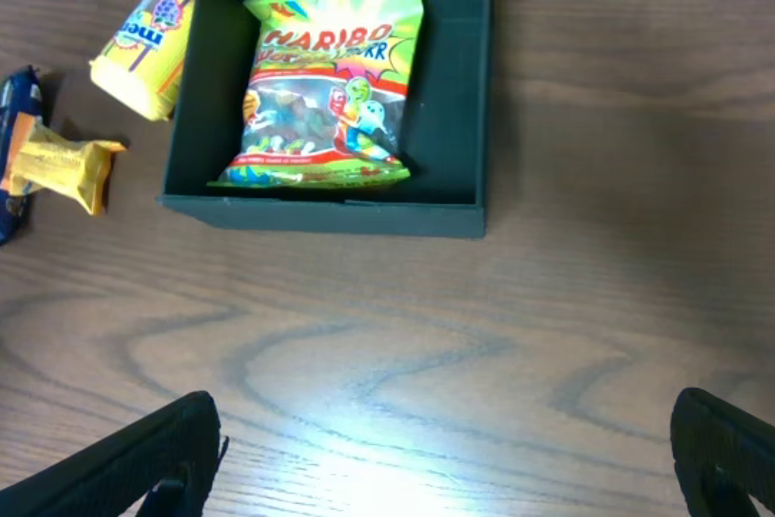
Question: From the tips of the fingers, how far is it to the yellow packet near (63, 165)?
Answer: roughly 0.391 m

